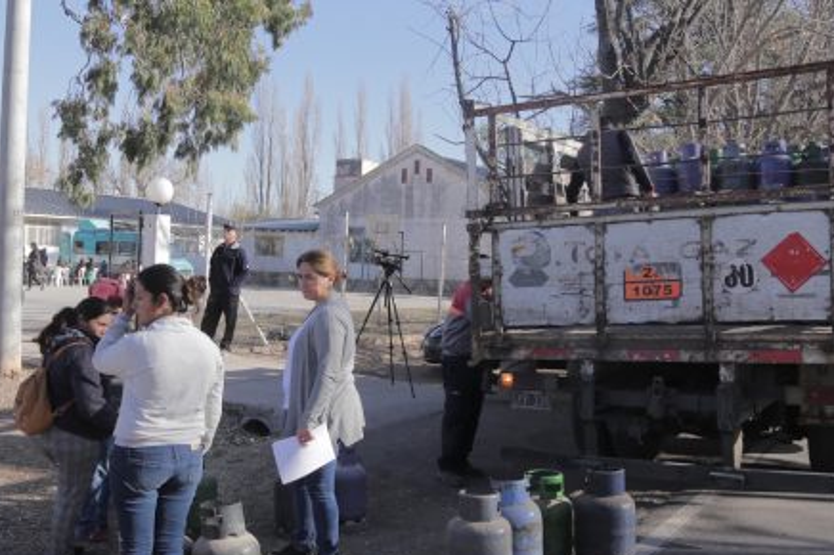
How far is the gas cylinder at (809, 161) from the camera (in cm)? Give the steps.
Edge pixels: (812, 142), (812, 185)
True size ≈ 31.4 cm
Size in pixels = 185 - 142 = 43 px
Focal length ≈ 1110 px
Depth = focal length * true size / size in pixels = 1110 * 31.4 / 43 = 810.6 cm
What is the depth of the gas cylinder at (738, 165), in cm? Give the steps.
Edge pixels: (735, 141), (735, 190)
True size ≈ 37.2 cm
Size in pixels = 190 - 141 = 49 px
Depth = focal length * true size / size in pixels = 1110 * 37.2 / 49 = 842.7 cm
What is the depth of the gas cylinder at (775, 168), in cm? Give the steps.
Edge pixels: (775, 140), (775, 189)
True size ≈ 35.9 cm
Size in pixels = 189 - 140 = 49 px
Depth = focal length * true size / size in pixels = 1110 * 35.9 / 49 = 813.2 cm
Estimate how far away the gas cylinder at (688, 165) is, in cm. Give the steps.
Edge pixels: (687, 143), (691, 193)
True size ≈ 38.2 cm
Size in pixels = sqrt((691 - 687)^2 + (193 - 143)^2) = 50 px
Depth = focal length * true size / size in pixels = 1110 * 38.2 / 50 = 848.0 cm
